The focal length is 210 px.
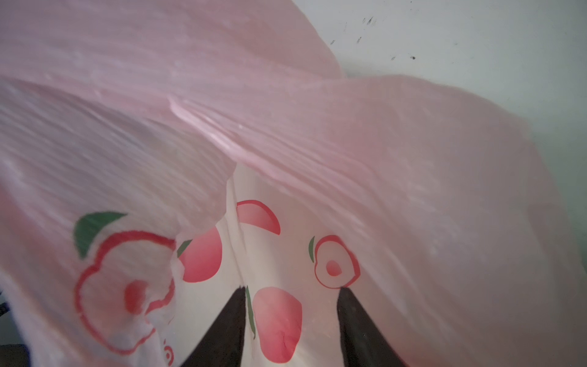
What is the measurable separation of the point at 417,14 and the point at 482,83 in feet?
0.46

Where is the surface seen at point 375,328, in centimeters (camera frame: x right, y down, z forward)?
(2.8, 4.7, 7.0)

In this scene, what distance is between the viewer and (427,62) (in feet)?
0.87

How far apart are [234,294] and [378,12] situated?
402mm

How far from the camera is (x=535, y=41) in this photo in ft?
0.76

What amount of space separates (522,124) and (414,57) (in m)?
0.14

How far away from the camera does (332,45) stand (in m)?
0.32

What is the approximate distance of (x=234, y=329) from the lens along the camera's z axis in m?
0.07

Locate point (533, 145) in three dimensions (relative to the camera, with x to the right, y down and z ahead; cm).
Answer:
(23.5, -3.2, 20.0)

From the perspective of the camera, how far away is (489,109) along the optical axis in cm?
22.2

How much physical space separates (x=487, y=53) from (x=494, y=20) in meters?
0.05

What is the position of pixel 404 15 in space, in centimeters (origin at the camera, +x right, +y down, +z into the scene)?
(16.5, -22.6, 30.1)

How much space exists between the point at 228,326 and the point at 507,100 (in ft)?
1.05

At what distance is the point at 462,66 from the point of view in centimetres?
24.8

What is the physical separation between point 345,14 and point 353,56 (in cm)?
9.1

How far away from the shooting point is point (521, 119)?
8.25 inches

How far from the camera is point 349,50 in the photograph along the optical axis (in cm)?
31.0

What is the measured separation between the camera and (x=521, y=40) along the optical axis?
0.24 m
